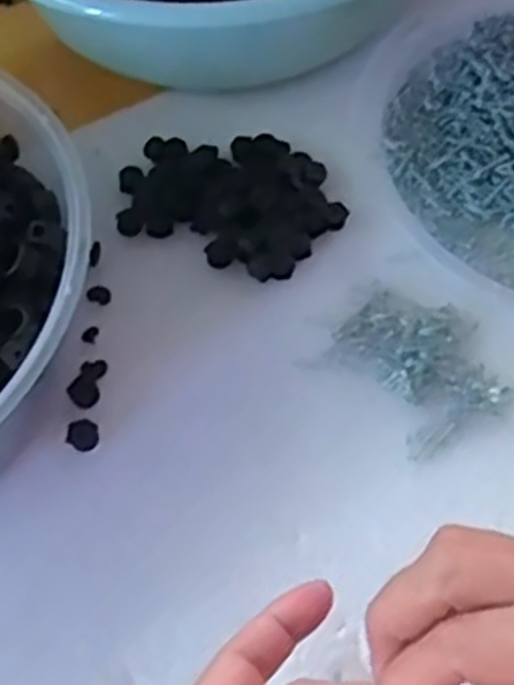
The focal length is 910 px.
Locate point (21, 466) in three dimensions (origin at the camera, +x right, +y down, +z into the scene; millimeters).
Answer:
(-108, 56, 420)

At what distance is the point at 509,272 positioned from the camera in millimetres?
465

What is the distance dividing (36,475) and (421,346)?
19.1cm

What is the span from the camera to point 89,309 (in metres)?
0.467

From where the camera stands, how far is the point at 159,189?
496 mm

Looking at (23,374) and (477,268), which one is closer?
(23,374)

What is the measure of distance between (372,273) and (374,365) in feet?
0.172

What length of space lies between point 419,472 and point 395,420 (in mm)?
26

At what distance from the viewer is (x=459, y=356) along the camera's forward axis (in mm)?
450

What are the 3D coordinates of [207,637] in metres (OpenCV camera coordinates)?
(-0.021, 0.123, 0.396)

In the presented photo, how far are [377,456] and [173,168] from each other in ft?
0.636

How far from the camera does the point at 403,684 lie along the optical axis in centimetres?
29.7

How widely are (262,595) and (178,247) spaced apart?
182mm

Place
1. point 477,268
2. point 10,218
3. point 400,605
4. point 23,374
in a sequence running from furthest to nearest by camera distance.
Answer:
point 477,268, point 10,218, point 23,374, point 400,605

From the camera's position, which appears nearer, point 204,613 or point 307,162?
point 204,613

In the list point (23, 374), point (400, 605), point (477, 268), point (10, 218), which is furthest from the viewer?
point (477, 268)

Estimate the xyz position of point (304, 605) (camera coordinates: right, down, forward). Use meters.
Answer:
(0.018, 0.097, 0.350)

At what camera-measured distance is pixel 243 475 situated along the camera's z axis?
1.404 ft

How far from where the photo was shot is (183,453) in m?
0.431

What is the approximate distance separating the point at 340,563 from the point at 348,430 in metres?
0.061

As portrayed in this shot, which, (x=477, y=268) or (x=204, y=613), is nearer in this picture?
(x=204, y=613)

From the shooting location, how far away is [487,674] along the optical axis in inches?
11.09

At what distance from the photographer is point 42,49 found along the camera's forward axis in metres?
0.603
